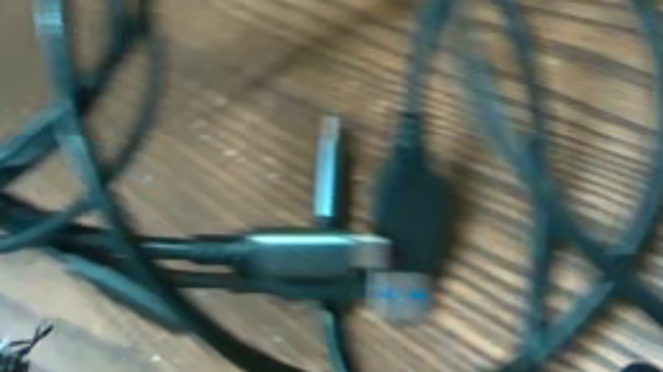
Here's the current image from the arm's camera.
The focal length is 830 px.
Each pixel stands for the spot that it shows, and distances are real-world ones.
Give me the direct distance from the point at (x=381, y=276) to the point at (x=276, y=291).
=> 29 mm
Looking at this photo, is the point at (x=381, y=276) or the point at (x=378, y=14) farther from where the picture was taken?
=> the point at (x=378, y=14)
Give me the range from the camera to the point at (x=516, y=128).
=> 192 mm
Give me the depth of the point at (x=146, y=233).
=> 270 mm
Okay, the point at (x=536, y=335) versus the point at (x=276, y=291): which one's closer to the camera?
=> the point at (x=536, y=335)
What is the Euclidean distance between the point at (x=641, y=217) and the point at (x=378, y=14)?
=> 95 mm
